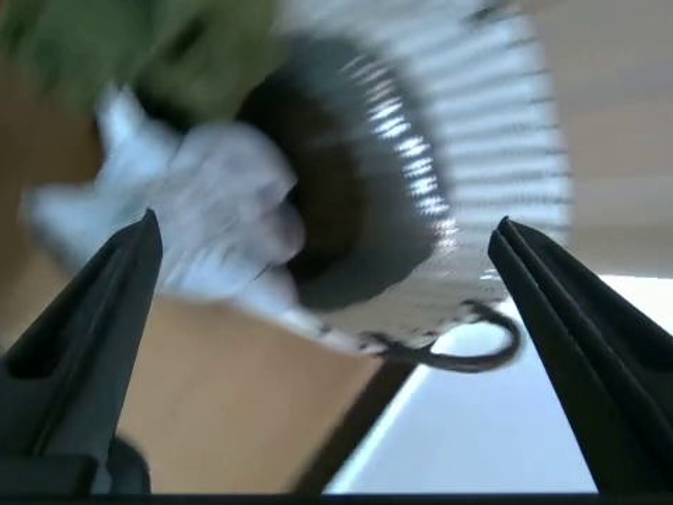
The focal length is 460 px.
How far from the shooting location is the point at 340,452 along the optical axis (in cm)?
91.4

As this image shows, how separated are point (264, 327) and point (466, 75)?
1.606 feet

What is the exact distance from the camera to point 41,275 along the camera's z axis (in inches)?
22.37

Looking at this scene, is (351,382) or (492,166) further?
(351,382)

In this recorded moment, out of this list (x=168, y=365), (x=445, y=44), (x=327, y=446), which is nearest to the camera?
(x=445, y=44)

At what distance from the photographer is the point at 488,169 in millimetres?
588

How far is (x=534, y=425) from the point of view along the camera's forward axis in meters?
0.753

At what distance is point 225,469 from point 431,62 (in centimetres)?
69.7

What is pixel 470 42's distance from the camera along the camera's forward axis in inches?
21.04

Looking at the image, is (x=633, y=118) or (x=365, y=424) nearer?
(x=633, y=118)

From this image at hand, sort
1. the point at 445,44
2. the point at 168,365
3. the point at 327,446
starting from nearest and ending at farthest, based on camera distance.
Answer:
the point at 445,44
the point at 168,365
the point at 327,446

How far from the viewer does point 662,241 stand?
2.537 feet

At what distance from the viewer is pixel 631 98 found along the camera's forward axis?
2.338 ft

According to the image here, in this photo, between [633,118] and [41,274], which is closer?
[41,274]

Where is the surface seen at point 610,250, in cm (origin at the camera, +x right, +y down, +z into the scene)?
(46.4, -0.4, 82.5)

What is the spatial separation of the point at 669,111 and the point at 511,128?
30.4 centimetres

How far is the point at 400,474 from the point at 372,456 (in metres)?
0.069

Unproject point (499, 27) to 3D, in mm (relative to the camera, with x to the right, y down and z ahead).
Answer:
(172, -239, 505)

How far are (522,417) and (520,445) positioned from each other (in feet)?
0.150

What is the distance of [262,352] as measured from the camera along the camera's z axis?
0.780 metres

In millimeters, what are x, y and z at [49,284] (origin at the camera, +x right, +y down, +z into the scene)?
(-376, 41, 573)

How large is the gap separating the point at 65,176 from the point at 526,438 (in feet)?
2.545

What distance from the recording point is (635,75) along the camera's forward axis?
2.240 ft
